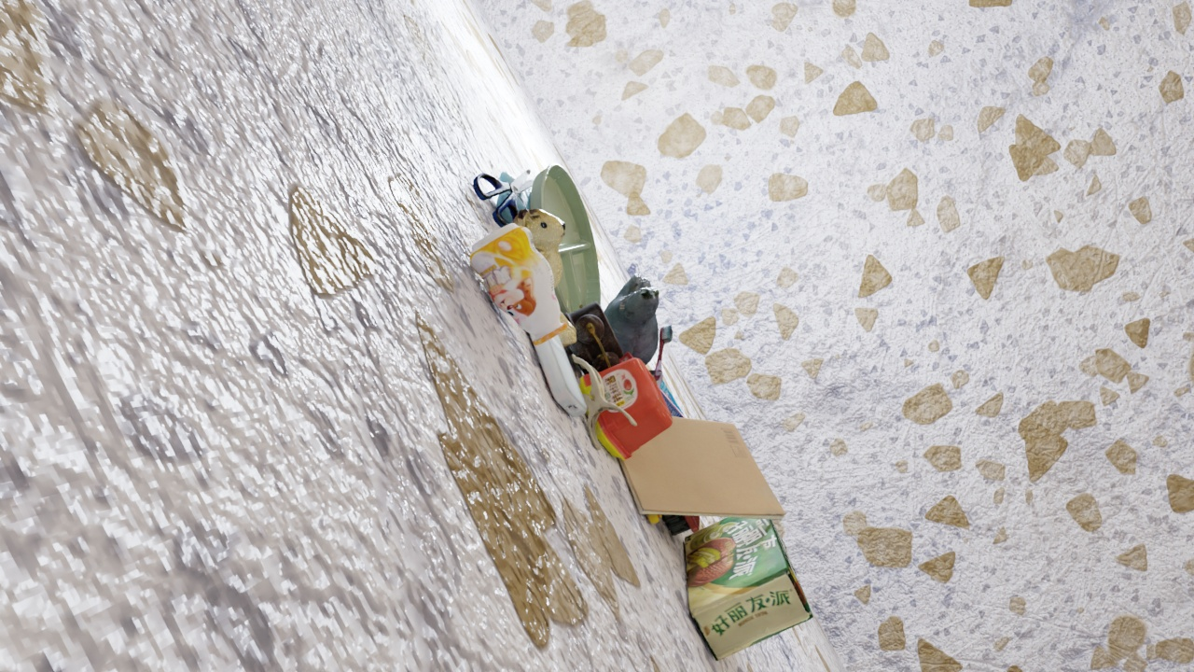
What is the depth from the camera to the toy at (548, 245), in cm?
94.4
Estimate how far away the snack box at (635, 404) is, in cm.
94.9
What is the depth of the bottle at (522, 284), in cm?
77.7
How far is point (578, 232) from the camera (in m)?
1.121
